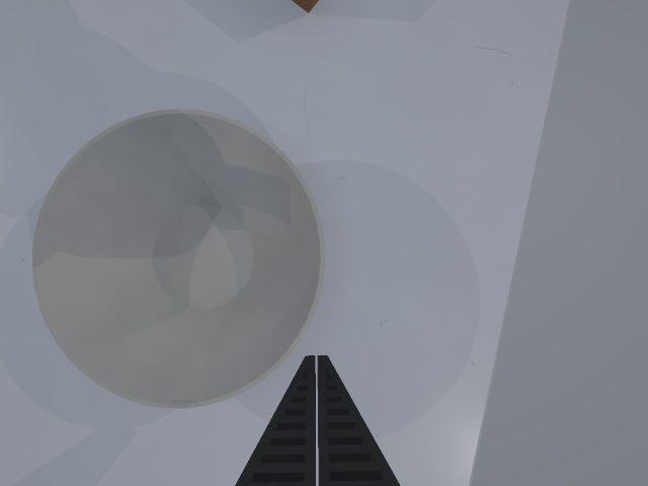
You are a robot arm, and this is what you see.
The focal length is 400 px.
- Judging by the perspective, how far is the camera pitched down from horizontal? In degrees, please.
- 86°
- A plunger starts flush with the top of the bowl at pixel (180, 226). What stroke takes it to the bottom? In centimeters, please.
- 3.7 cm
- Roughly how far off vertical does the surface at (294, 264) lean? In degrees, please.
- 48°
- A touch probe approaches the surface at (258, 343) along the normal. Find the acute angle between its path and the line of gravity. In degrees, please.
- 43°
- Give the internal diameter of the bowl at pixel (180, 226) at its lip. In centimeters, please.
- 14.2 cm
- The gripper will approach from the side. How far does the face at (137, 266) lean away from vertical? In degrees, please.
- 52°
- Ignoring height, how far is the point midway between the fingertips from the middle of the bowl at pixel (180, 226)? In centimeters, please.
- 8.3 cm
